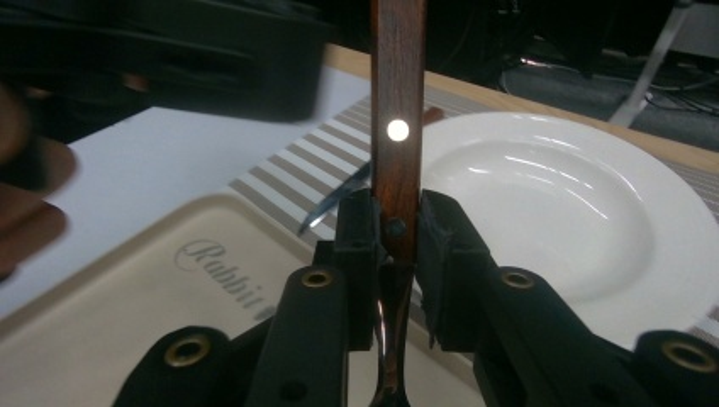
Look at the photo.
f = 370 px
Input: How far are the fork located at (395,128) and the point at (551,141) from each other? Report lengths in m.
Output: The vector from the fork located at (395,128) to the point at (551,141) has a length of 0.26 metres.
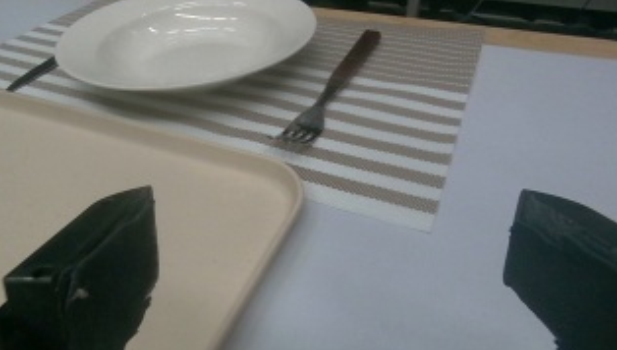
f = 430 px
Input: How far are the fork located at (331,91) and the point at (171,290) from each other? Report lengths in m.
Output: The vector from the fork located at (331,91) to the point at (171,290) has a length of 0.20 metres.
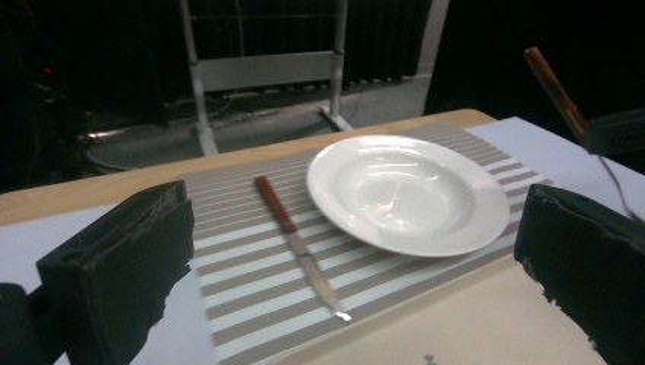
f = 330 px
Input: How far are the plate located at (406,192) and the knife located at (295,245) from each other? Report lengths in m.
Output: The vector from the plate located at (406,192) to the knife located at (295,245) has a length of 0.15 metres.
